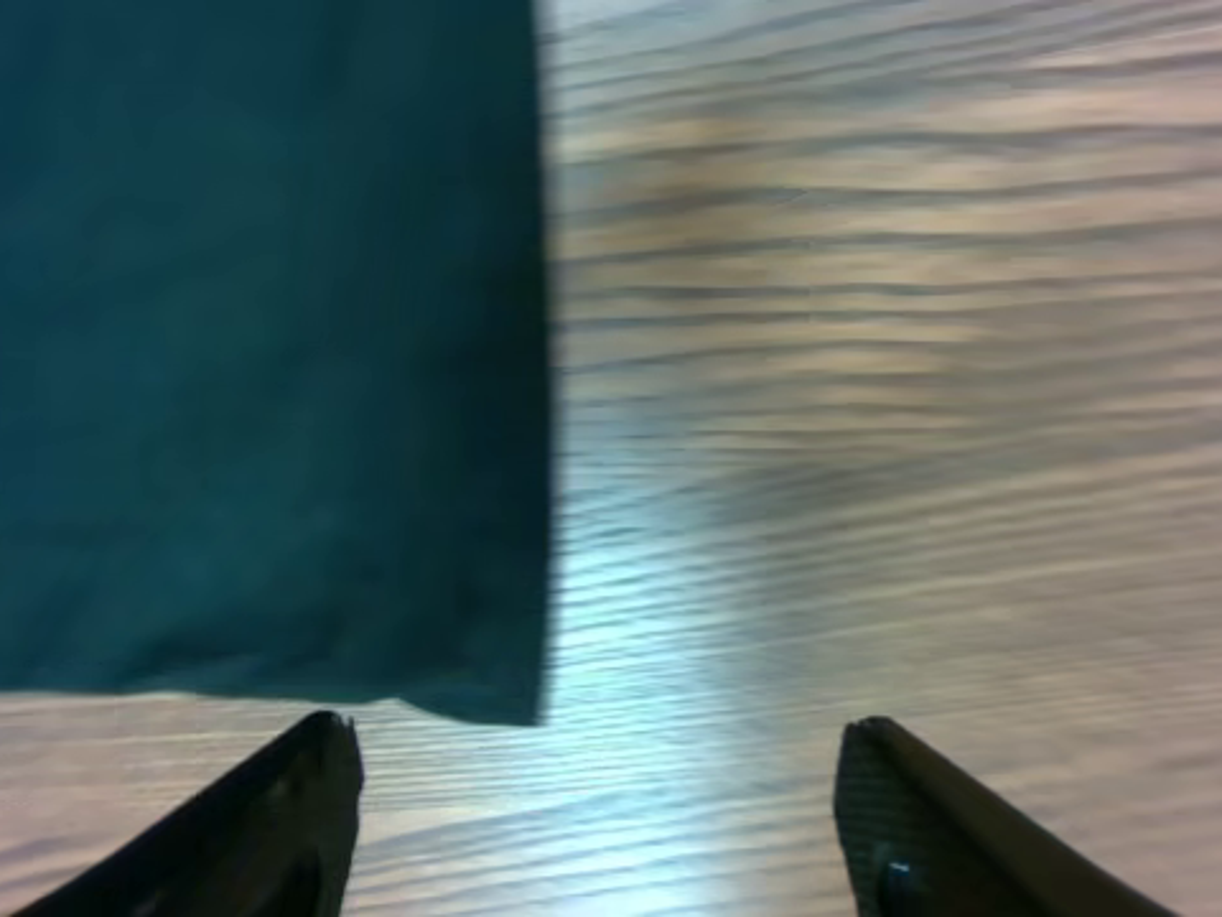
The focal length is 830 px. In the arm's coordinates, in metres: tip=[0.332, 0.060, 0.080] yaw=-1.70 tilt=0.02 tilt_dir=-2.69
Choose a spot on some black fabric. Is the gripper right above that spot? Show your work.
Black fabric: at (171, 284)
Where the gripper would land: (593, 441)
Offset right in the picture ≈ -0.083 m
Offset up in the picture ≈ 0.033 m
Picture right, in the arm's axes = (cos(yaw), sin(yaw)) = (cos(-1.70), sin(-1.70)) = (-0.129, -0.992)
Picture up, in the arm's axes = (-sin(yaw), cos(yaw)) = (0.992, -0.129)
Move = offset right · picture right + offset up · picture up = -0.083 · (-0.129, -0.992) + 0.033 · (0.992, -0.129) = (0.043, 0.078) m
Target = tip + move = (0.332, 0.060) + (0.043, 0.078) = (0.375, 0.138) m
Distance to move = √(0.043² + 0.078²) = 0.089 m
Lined up (within 0.02 m)? 0.089 ≥ 0.02, so no
